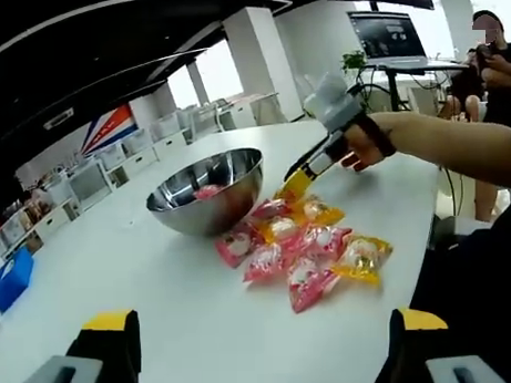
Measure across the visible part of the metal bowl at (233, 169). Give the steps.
True span ≈ 15.5 cm
Edges: (159, 220), (262, 173)
Span in pixels = √((262 - 159)² + (220 - 173)²) = 113 px
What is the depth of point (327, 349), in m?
0.16
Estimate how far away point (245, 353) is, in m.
0.18
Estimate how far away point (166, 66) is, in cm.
525.0
